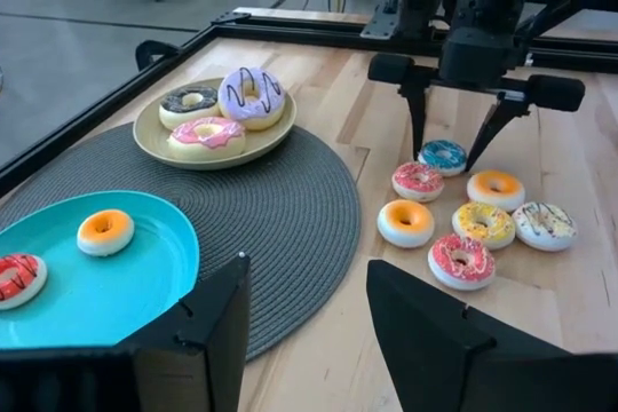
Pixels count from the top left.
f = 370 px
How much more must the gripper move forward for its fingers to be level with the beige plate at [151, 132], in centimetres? 36.2
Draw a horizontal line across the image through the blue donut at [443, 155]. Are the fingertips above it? no
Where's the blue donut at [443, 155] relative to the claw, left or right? right
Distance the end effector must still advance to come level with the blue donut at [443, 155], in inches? 11.0
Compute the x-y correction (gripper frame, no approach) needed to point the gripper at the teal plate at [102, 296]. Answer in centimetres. 15.4 left, 11.3 down
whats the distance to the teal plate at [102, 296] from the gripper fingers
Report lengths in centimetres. 24.8
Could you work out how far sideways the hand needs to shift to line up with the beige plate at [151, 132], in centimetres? 17.0 left
